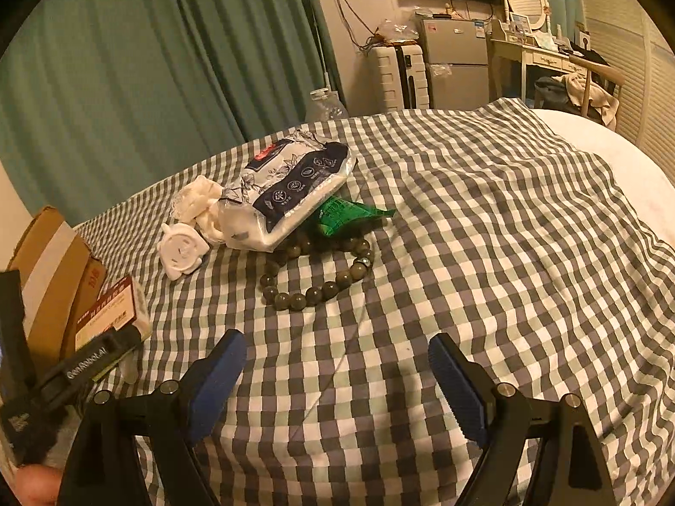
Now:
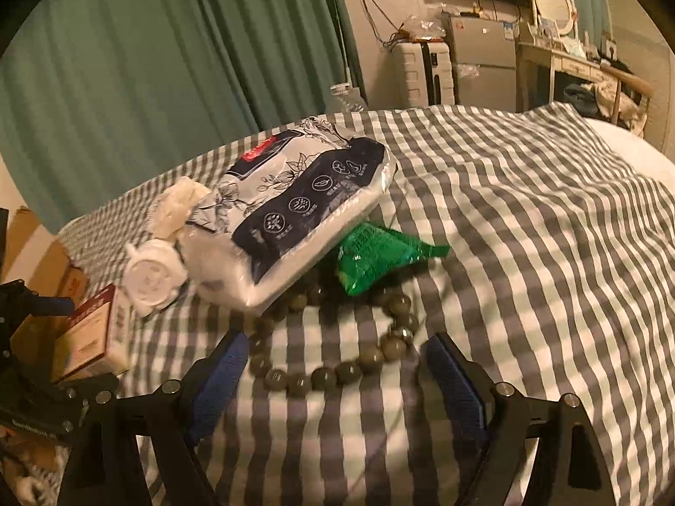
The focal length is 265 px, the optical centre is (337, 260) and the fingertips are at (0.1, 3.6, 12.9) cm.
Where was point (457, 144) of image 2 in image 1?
[410, 140]
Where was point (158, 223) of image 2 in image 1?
[182, 211]
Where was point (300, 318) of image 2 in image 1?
[296, 263]
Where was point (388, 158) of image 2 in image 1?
[350, 154]
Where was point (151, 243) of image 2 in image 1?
[179, 224]
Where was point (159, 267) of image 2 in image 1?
[189, 240]
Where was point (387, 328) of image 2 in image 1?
[354, 260]
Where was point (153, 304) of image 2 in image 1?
[182, 269]
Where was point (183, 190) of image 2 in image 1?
[201, 185]
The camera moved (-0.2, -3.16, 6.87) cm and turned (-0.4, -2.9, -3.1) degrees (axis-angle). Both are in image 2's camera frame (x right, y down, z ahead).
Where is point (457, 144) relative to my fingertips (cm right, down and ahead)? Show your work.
In image 1: (410, 140)
Lens distortion: too large to triangulate
Depth ≈ 20.9 cm
Right of the camera ≈ 11.0 cm
Down from the camera ≈ -10.7 cm
Offset = (right, down, depth) - fingertips = (11.0, -10.7, 20.9) - (0.1, 3.6, 12.9) = (10.9, -14.3, 8.0) cm
Between the fingers? no
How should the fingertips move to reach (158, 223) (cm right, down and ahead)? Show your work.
In image 1: (182, 211)
Lens distortion: too large to triangulate
Depth ≈ 17.4 cm
Right of the camera ≈ -14.2 cm
Down from the camera ≈ -2.9 cm
Offset = (right, down, depth) - fingertips = (-14.2, -2.9, 17.4) - (0.1, 3.6, 12.9) = (-14.3, -6.5, 4.5) cm
Between the fingers? no
